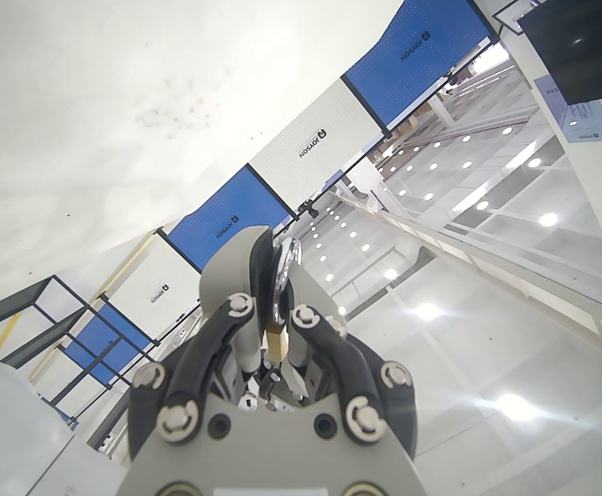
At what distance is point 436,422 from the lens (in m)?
6.691

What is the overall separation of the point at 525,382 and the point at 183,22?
28.204ft

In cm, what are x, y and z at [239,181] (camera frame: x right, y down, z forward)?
(-78.3, -84.9, 317.5)

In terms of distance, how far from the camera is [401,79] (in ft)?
9.174

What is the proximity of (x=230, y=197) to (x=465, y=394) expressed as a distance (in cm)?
776.1

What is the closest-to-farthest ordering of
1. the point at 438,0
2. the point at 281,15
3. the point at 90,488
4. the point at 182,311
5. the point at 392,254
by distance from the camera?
the point at 281,15
the point at 90,488
the point at 438,0
the point at 182,311
the point at 392,254

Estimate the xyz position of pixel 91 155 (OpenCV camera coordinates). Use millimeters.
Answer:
(-133, -60, 145)

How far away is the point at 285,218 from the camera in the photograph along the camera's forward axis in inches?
129.06

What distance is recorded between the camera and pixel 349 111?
9.538 ft

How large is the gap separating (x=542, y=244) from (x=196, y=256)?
8.642 metres

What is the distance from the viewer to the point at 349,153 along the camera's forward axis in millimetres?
3028

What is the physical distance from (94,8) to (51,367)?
7554mm

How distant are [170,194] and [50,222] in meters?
0.192

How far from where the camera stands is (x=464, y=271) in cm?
853.4

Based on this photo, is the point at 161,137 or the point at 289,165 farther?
the point at 289,165

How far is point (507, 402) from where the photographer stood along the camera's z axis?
5.943 metres

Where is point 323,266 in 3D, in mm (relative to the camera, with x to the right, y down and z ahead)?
(981, 817, 11154)

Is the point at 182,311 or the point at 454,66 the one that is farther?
the point at 182,311

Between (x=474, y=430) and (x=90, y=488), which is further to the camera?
(x=474, y=430)

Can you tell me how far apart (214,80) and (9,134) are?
0.135m

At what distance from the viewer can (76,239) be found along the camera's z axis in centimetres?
23.6

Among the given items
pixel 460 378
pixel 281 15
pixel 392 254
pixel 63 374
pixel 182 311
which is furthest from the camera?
pixel 392 254

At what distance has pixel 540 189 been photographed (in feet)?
25.147
